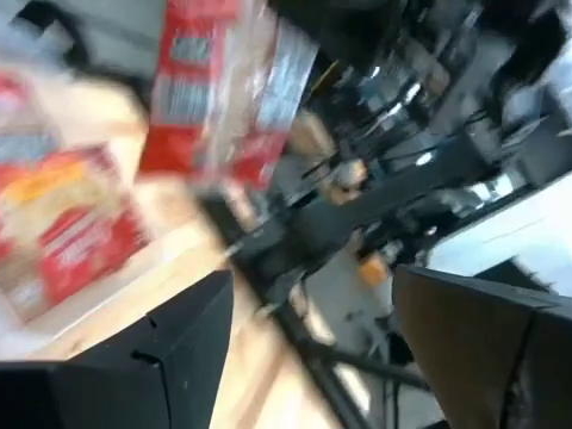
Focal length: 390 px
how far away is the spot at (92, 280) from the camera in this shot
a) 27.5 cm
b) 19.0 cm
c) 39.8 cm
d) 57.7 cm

a

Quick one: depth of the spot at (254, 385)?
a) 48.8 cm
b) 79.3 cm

a

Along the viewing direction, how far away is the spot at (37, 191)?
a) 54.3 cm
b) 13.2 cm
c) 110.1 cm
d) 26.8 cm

d

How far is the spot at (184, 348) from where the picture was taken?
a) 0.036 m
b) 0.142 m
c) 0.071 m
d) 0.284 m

c

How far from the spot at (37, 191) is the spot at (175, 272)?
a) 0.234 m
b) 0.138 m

a

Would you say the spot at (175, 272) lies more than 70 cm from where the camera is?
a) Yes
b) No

b

